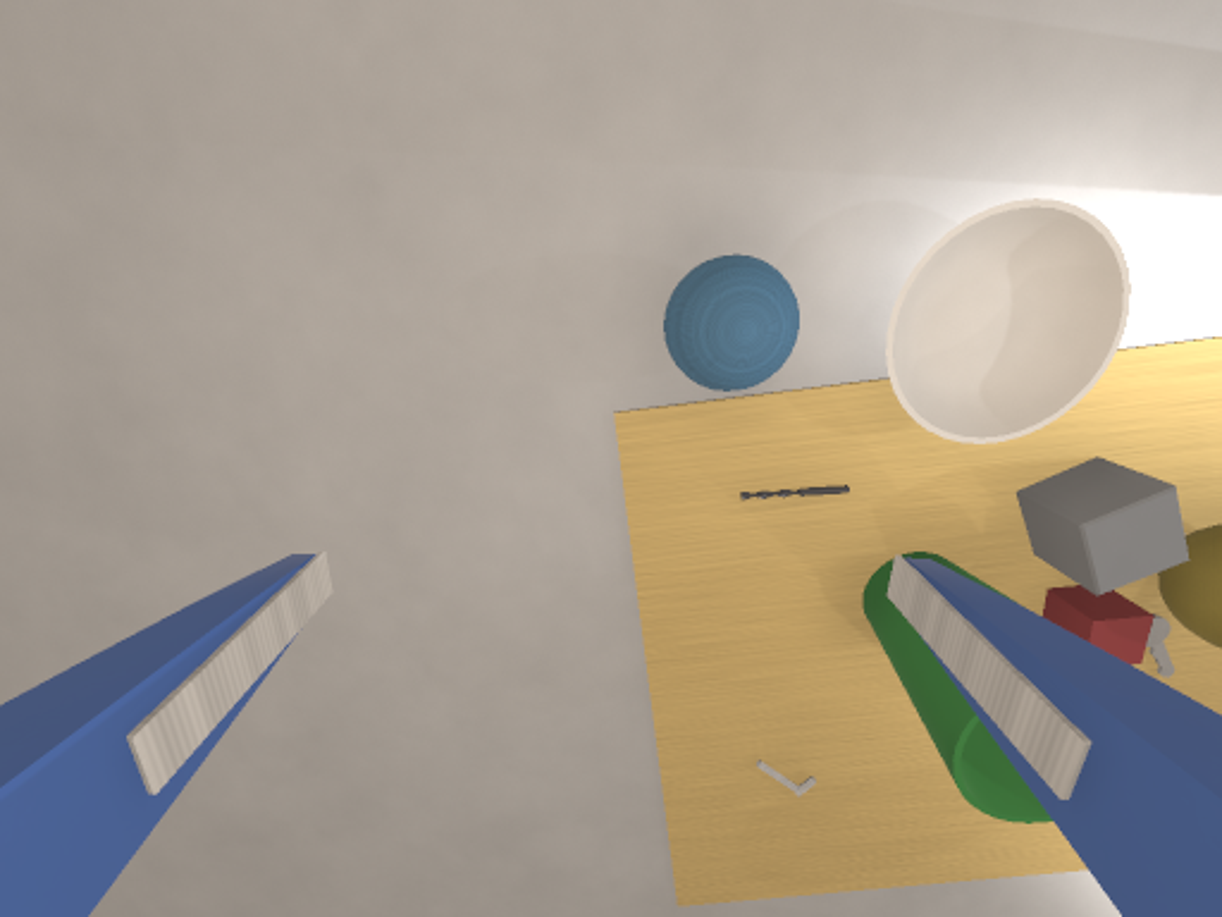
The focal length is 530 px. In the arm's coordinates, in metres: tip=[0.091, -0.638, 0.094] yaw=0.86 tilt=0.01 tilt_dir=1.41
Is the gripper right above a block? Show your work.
Block: pixel (1103, 524)
Going straight down, the gripper lands at: (609, 390)
Error right in the picture ≈ 0.226 m
Error up in the picture ≈ -0.050 m
Picture right, in the arm's axes = (cos(yaw), sin(yaw)) = (cos(0.86), sin(0.86)) = (0.652, 0.758)
Picture up, in the arm's axes = (-sin(yaw), cos(yaw)) = (-0.758, 0.652)
Move = error right * picture right + error up * picture up = 0.226 * (0.652, 0.758) + (-0.050) * (-0.758, 0.652) = (0.185, 0.139) m
Target = tip + move = (0.091, -0.638) + (0.185, 0.139) = (0.276, -0.499) m
Length of the move = sqrt(0.185^2 + 0.139^2) = 0.231 m
Lined up (within 0.02 m)? 0.231 >= 0.02, so no
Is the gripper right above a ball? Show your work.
Ball: pixel (731, 323)
Going straight down, the gripper lands at: (609, 390)
Error right in the picture ≈ 0.046 m
Error up in the picture ≈ 0.038 m
Picture right, in the arm's axes = (cos(yaw), sin(yaw)) = (cos(0.86), sin(0.86)) = (0.652, 0.758)
Picture up, in the arm's axes = (-sin(yaw), cos(yaw)) = (-0.758, 0.652)
Move = error right * picture right + error up * picture up = 0.046 * (0.652, 0.758) + 0.038 * (-0.758, 0.652) = (0.001, 0.060) m
Target = tip + move = (0.091, -0.638) + (0.001, 0.060) = (0.092, -0.578) m
Length of the move = sqrt(0.001^2 + 0.060^2) = 0.060 m
Lined up (within 0.02 m)? 0.060 >= 0.02, so no
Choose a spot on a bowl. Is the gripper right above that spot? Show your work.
Bowl: pixel (1008, 321)
Going straight down, the gripper lands at: (609, 390)
Error right in the picture ≈ 0.188 m
Error up in the picture ≈ 0.036 m
Picture right, in the arm's axes = (cos(yaw), sin(yaw)) = (cos(0.86), sin(0.86)) = (0.652, 0.758)
Picture up, in the arm's axes = (-sin(yaw), cos(yaw)) = (-0.758, 0.652)
Move = error right * picture right + error up * picture up = 0.188 * (0.652, 0.758) + 0.036 * (-0.758, 0.652) = (0.095, 0.166) m
Target = tip + move = (0.091, -0.638) + (0.095, 0.166) = (0.186, -0.472) m
Length of the move = sqrt(0.095^2 + 0.166^2) = 0.191 m
Lined up (within 0.02 m)? 0.191 >= 0.02, so no
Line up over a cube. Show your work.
Cube: pixel (1101, 619)
Going straight down, the gripper lands at: (609, 390)
Error right in the picture ≈ 0.256 m
Error up in the picture ≈ -0.111 m
Picture right, in the arm's axes = (cos(yaw), sin(yaw)) = (cos(0.86), sin(0.86)) = (0.652, 0.758)
Picture up, in the arm's axes = (-sin(yaw), cos(yaw)) = (-0.758, 0.652)
Move = error right * picture right + error up * picture up = 0.256 * (0.652, 0.758) + (-0.111) * (-0.758, 0.652) = (0.251, 0.122) m
Target = tip + move = (0.091, -0.638) + (0.251, 0.122) = (0.342, -0.516) m
Length of the move = sqrt(0.251^2 + 0.122^2) = 0.279 m
Lined up before moving (within 0.02 m)? 0.279 >= 0.02, so no
